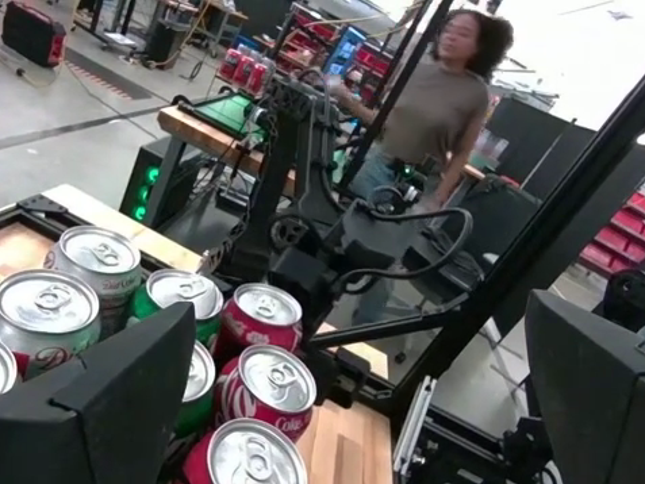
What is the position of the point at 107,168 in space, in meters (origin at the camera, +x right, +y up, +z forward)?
(-1.478, 0.507, 2.903)

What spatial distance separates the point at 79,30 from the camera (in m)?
5.140

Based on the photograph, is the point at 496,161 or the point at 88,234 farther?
the point at 496,161

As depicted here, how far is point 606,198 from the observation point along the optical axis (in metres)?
3.171

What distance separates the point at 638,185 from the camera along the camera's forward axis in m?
3.133

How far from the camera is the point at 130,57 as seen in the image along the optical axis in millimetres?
5160

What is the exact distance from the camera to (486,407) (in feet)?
8.824

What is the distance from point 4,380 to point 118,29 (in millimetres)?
6172

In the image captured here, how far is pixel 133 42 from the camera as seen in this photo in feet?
17.010

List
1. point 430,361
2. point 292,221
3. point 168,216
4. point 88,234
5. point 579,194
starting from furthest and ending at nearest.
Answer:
point 168,216
point 430,361
point 579,194
point 292,221
point 88,234

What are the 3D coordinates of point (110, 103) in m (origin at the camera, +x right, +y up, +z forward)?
(-1.961, 1.282, 3.903)

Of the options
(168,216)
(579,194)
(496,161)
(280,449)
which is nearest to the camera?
(280,449)

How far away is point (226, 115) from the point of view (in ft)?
6.343

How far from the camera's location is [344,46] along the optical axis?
2.929 m

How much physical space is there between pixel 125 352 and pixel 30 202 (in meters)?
0.825

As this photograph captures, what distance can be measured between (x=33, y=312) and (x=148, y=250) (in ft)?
2.029

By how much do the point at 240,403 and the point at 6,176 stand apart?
2646 mm

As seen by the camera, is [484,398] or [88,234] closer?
[88,234]

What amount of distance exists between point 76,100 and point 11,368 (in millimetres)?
4138

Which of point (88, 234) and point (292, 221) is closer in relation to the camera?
point (88, 234)

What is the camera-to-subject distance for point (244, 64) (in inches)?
76.65

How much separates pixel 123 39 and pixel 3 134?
9.928 feet

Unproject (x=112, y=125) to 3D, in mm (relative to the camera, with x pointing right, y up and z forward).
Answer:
(-1777, 993, 3585)
